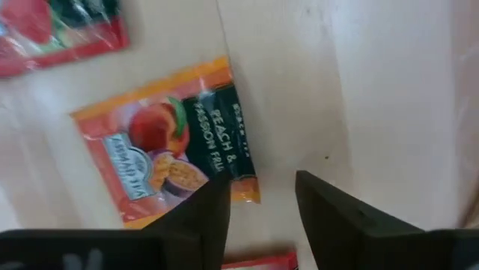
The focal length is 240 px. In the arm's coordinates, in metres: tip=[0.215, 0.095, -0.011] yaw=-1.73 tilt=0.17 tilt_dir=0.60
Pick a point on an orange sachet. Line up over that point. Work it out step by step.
Orange sachet: at (168, 150)
Where the gripper would land: (264, 172)
Gap right in the picture ≈ -0.046 m
Gap up in the picture ≈ 0.010 m
Picture right, in the arm's axes = (cos(yaw), sin(yaw)) = (cos(-1.73), sin(-1.73)) = (-0.159, -0.987)
Picture up, in the arm's axes = (-sin(yaw), cos(yaw)) = (0.987, -0.159)
Move = gap right × picture right + gap up × picture up = -0.046 × (-0.159, -0.987) + 0.010 × (0.987, -0.159) = (0.017, 0.044) m
Target = tip + move = (0.215, 0.095) + (0.017, 0.044) = (0.232, 0.139) m
Distance to move = √(0.017² + 0.044²) = 0.047 m
Already lined up (within 0.02 m)? 0.047 ≥ 0.02, so no
